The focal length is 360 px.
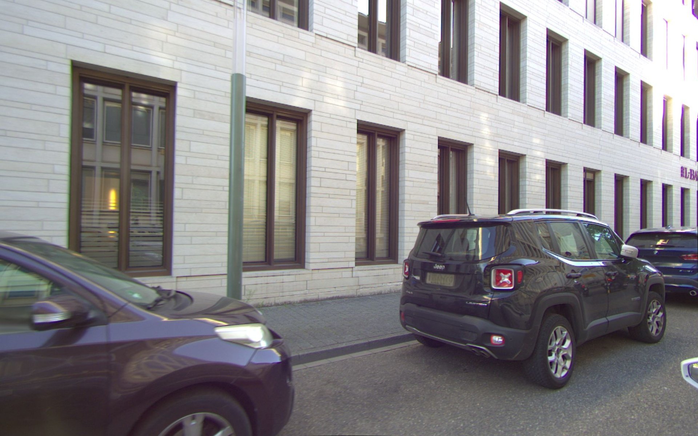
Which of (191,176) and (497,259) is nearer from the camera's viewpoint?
(497,259)

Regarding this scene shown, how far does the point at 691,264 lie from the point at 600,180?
300 inches

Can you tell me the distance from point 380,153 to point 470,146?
2805 mm

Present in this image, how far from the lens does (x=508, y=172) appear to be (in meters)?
11.2

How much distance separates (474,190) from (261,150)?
18.8 feet

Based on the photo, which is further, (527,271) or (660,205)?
(660,205)

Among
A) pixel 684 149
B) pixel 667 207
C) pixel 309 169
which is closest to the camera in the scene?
pixel 309 169

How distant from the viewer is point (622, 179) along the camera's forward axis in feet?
48.7

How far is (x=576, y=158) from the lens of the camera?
12608 millimetres

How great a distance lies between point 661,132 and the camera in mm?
17552

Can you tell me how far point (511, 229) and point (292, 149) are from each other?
494 cm

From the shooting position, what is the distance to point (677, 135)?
61.9ft

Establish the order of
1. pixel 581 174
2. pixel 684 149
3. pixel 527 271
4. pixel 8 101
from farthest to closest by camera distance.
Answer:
pixel 684 149 → pixel 581 174 → pixel 8 101 → pixel 527 271

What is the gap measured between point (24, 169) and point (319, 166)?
4387 mm

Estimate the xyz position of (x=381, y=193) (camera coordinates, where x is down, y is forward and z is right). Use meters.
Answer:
(-0.60, 8.44, 0.69)

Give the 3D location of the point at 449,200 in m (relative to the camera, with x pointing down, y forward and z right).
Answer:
(-0.56, 10.05, 2.76)

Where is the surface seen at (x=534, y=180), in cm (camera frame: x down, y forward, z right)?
(-122, 1118, 570)

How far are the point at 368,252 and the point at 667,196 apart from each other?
1769cm

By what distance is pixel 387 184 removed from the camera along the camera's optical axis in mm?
8544

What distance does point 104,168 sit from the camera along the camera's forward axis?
958 cm

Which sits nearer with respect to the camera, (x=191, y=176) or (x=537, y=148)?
(x=191, y=176)

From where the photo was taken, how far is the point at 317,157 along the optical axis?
709 centimetres

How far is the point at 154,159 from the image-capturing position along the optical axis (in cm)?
1038
